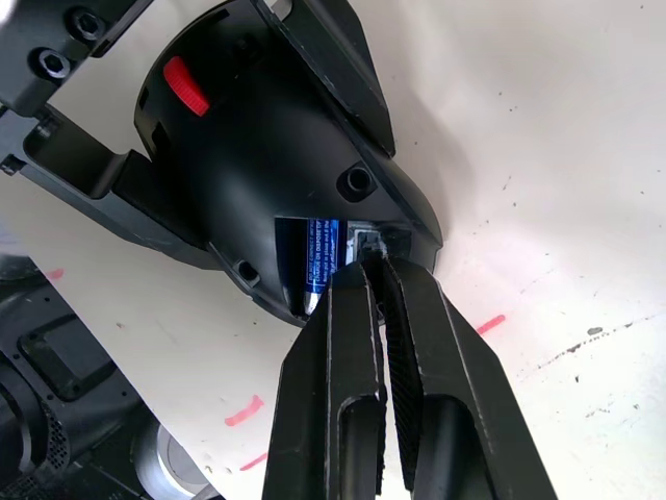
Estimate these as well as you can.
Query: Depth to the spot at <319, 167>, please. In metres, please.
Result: 0.102 m.
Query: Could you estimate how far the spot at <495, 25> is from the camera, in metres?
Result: 0.112 m.
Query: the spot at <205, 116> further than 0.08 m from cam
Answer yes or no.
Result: Yes.
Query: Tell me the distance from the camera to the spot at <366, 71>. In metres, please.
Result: 0.101 m.
